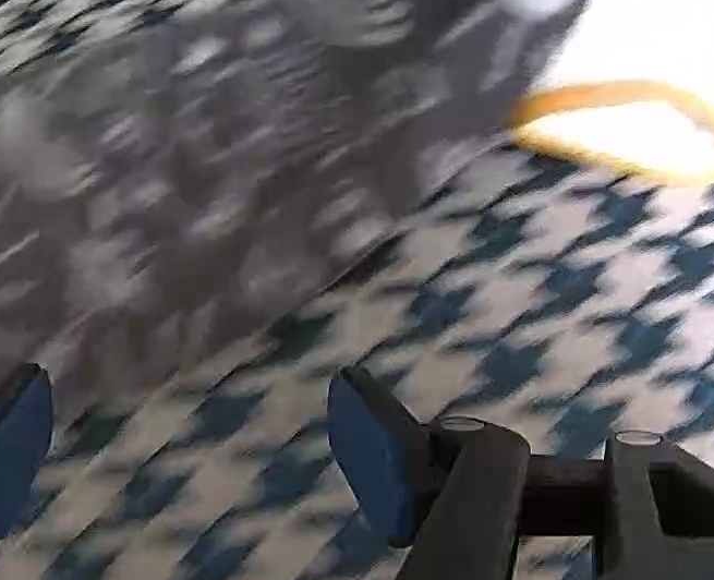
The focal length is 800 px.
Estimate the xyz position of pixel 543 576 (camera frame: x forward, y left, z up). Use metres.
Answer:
(0.161, -0.041, -0.060)

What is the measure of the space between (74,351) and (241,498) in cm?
5.5

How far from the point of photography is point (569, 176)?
0.648 feet

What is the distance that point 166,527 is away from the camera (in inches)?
6.73

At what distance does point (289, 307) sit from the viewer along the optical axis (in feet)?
0.623

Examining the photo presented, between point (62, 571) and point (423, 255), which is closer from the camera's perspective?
point (62, 571)

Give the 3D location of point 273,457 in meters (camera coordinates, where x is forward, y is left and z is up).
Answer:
(0.176, 0.017, -0.037)

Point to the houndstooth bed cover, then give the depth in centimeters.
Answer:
[559,365], 17.8 centimeters

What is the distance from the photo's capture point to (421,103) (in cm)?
17.0

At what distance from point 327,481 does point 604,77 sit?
0.105 m

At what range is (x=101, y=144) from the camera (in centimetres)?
21.2

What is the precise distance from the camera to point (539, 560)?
6.37 inches

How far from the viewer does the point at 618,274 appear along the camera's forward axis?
0.609 feet

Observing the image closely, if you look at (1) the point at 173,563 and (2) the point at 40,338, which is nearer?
(1) the point at 173,563

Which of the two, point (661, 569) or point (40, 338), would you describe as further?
point (40, 338)

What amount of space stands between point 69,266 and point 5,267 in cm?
1.9

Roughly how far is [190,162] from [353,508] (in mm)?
97

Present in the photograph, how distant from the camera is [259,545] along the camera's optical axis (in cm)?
16.7
